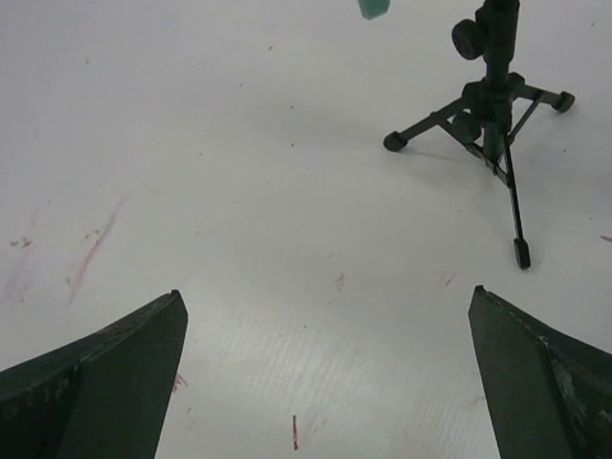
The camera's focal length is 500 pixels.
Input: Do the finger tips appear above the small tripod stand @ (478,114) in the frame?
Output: no
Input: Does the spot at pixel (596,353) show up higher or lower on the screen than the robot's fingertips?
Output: lower
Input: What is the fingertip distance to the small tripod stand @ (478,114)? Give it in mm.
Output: 235
